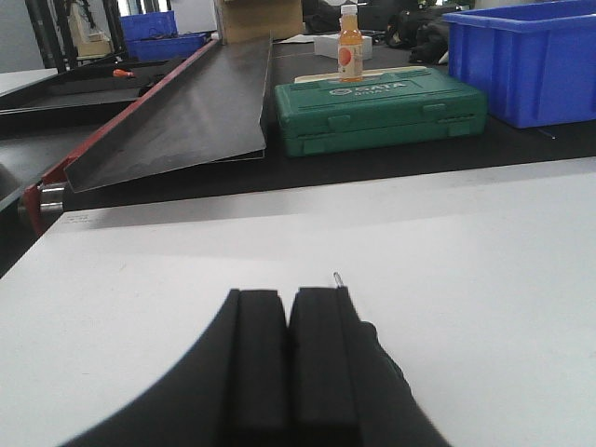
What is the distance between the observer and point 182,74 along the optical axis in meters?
1.49

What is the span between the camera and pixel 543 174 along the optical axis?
27.53 inches

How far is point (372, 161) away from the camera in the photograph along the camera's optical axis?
2.500 ft

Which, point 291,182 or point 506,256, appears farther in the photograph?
point 291,182

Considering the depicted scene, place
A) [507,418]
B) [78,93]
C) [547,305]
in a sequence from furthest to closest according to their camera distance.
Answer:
[78,93] → [547,305] → [507,418]

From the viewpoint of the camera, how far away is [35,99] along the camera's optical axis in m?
2.17

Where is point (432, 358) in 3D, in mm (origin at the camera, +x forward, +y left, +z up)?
(388, -121, -130)

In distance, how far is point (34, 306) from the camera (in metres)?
0.51

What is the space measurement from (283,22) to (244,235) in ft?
7.32

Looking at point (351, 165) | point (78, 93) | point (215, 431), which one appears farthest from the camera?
point (78, 93)

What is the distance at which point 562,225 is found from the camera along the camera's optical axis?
56.2 cm

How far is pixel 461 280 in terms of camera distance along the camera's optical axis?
481 millimetres

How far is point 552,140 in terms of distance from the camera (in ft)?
2.47

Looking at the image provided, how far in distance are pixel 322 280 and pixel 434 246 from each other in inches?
5.75

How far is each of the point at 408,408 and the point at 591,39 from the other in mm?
835

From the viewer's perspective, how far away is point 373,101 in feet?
2.51

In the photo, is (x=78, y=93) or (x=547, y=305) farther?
(x=78, y=93)

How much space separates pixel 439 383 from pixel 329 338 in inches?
12.36

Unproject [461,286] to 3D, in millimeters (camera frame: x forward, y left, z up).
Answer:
(473, -177, -85)

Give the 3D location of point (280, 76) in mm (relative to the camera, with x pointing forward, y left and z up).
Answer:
(1522, 25, 421)

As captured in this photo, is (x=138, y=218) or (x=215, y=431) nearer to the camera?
(x=215, y=431)

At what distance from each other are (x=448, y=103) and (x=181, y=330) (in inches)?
21.65

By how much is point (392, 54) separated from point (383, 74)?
32.32 inches
